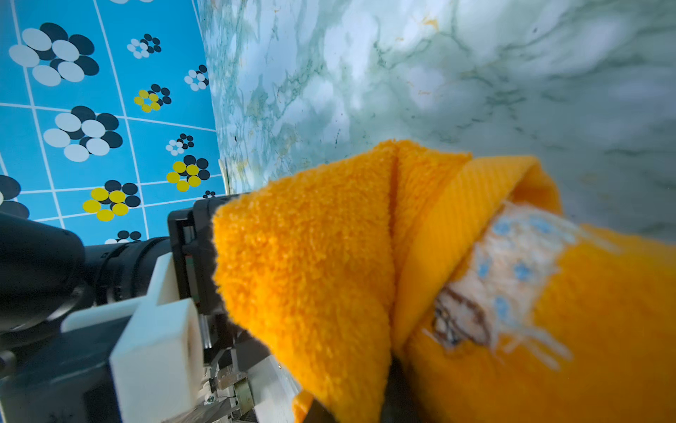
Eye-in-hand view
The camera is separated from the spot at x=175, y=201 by 0.63 m.
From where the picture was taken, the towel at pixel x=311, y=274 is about 0.06 m away.
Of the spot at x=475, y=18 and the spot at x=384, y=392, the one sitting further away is the spot at x=475, y=18.
